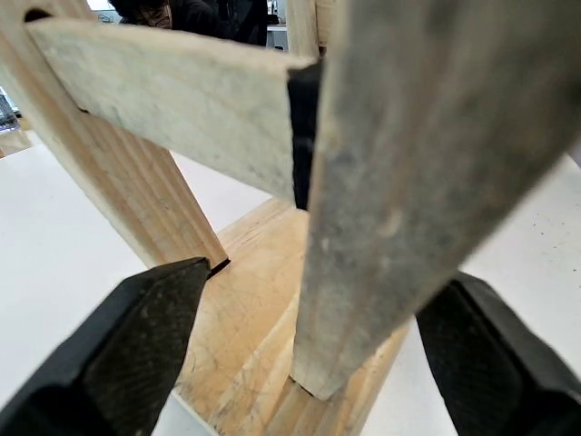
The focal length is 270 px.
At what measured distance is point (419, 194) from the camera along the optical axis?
41mm

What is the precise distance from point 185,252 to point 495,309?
13.3 centimetres

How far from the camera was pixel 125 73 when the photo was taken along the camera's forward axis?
2.43 inches

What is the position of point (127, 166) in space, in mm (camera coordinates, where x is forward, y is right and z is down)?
(108, -67, -29)

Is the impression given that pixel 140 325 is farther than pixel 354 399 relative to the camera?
No

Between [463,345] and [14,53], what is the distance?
0.14 metres

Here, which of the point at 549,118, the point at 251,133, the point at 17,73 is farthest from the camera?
the point at 17,73

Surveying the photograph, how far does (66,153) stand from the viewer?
3.68 inches

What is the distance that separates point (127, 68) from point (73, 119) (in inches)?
1.78

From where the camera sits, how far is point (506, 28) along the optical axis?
31 millimetres

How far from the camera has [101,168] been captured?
0.332ft

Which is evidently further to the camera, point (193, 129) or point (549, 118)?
point (193, 129)

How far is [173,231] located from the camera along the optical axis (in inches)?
5.36

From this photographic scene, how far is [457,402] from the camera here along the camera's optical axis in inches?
2.61

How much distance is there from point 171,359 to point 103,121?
8.3 cm

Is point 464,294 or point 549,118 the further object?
point 464,294

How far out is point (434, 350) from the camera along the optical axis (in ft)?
0.25

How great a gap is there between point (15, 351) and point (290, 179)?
0.21 m

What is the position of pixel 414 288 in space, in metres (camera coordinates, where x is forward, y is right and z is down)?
(0.054, 0.023, 0.010)

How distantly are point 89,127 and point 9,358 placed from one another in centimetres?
15.9

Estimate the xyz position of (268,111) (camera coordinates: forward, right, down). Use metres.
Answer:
(0.046, -0.005, -0.021)

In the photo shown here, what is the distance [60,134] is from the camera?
0.09 metres

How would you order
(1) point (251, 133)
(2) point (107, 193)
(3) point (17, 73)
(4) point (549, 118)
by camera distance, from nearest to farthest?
(4) point (549, 118), (1) point (251, 133), (3) point (17, 73), (2) point (107, 193)
